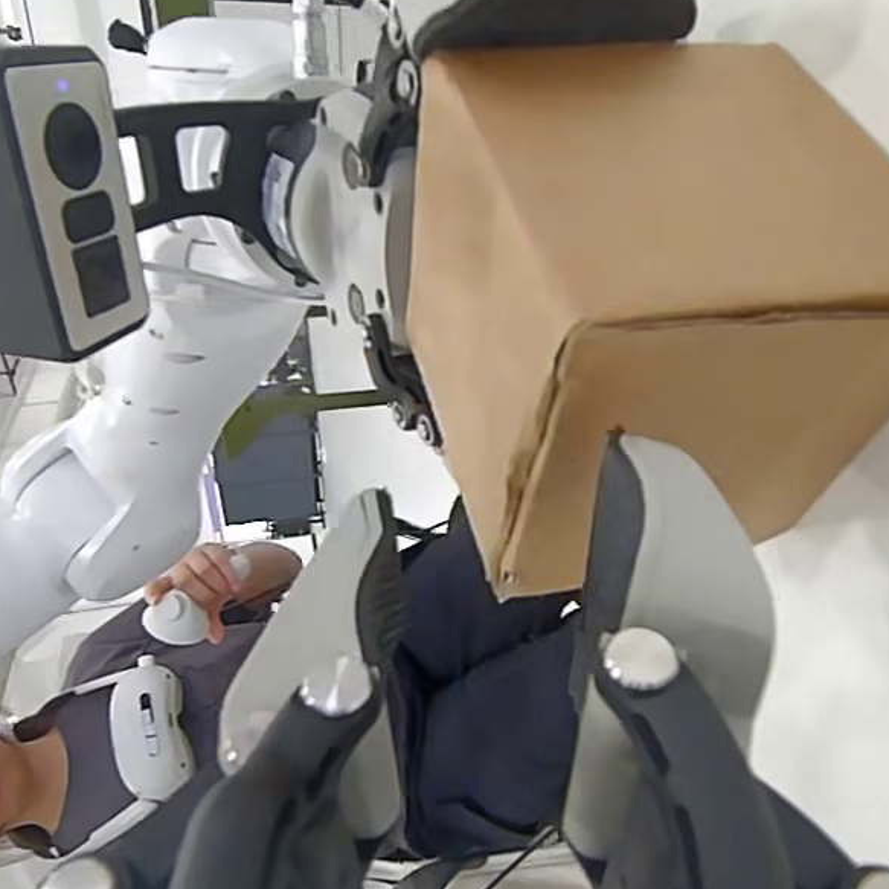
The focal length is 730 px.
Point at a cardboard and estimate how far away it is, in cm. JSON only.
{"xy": [673, 244], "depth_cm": 11.3}
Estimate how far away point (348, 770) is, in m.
0.080
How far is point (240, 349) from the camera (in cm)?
36.8
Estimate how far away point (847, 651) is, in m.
0.170
